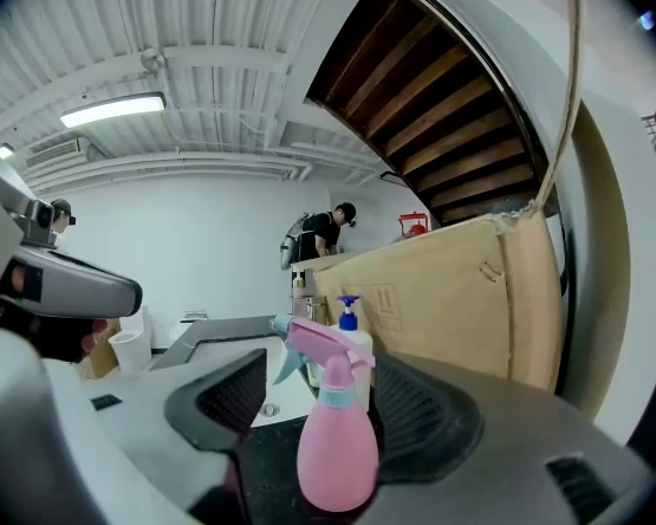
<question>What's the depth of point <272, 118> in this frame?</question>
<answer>Approximately 1.43 metres</answer>
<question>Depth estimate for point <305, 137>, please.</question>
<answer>Approximately 2.01 metres</answer>
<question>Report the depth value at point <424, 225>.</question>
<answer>Approximately 0.62 metres</answer>
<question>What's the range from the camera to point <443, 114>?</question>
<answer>Approximately 1.03 metres</answer>
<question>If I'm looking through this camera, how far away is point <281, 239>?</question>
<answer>Approximately 2.46 metres</answer>
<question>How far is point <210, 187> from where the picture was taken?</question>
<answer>Approximately 2.05 metres</answer>
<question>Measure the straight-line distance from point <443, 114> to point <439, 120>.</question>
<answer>Approximately 0.06 metres</answer>
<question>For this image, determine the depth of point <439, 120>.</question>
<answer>Approximately 1.09 metres</answer>
